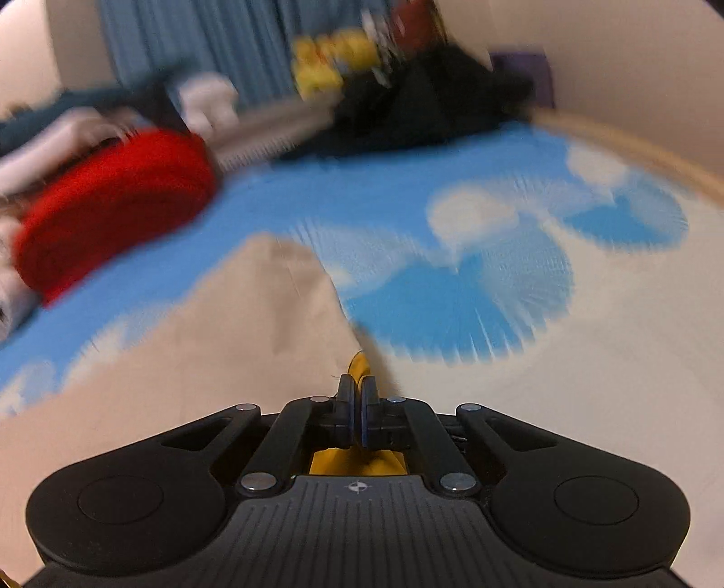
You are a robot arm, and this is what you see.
Q1. What's the depth to the dark clothes near <420, 108>?
A1. 679 mm

Q2. Compute the depth of the curtain near <190, 49> in camera coordinates.
A2. 1249 mm

Q3. Depth check: which is nearer the camera, point <502, 342> or the red blanket near <113, 203>?
A3. point <502, 342>

Q4. Camera-to-bedspread near <475, 298> range?
A4. 319 mm

Q5. What is the depth value of point <147, 146>?
A5. 633 mm

Q6. Which of point <518, 433> and point <207, 479> is the camera farther from?
A6. point <518, 433>

Q7. point <487, 383> further than 400 mm from cam
Reply YES or NO.
A7. NO

Q8. Where along the depth axis is point <249, 206>, counting from the camera?
A8. 680 mm

